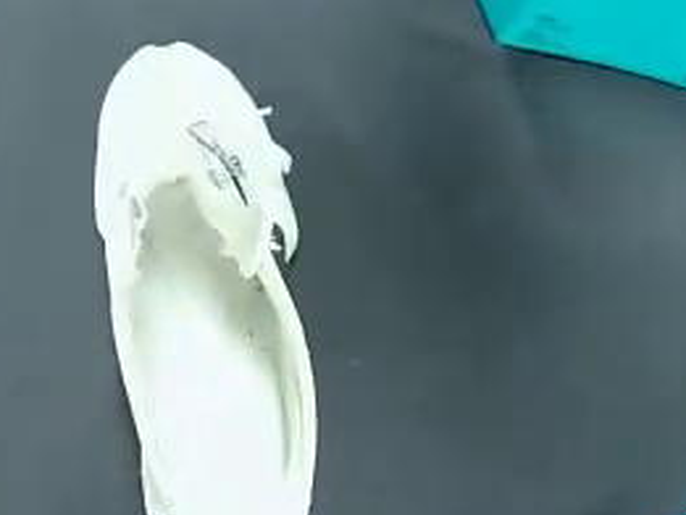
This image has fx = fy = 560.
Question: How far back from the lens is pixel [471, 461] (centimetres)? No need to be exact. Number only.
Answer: 32

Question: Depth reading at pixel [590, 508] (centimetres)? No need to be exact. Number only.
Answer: 33

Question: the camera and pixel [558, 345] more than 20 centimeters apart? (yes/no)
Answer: Yes

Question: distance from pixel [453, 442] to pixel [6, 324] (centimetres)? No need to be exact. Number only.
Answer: 28

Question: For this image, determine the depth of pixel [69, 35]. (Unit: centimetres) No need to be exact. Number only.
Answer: 35

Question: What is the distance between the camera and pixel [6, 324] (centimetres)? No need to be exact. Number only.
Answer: 28

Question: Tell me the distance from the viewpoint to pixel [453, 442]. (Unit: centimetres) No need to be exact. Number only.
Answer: 32

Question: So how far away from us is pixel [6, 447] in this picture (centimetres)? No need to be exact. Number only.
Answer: 26

